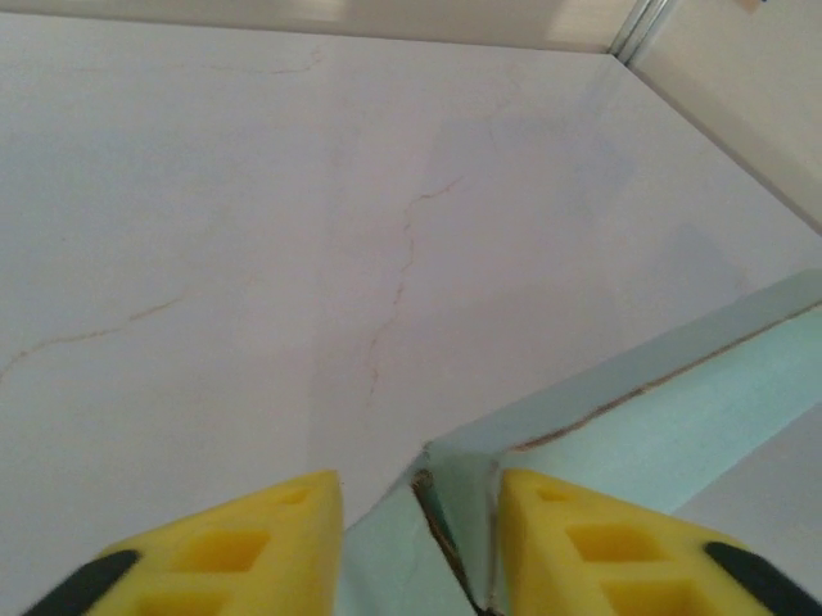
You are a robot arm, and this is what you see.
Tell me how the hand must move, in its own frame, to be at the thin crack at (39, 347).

167 mm to the left, 40 mm down, 121 mm forward

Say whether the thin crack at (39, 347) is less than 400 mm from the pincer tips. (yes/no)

Yes

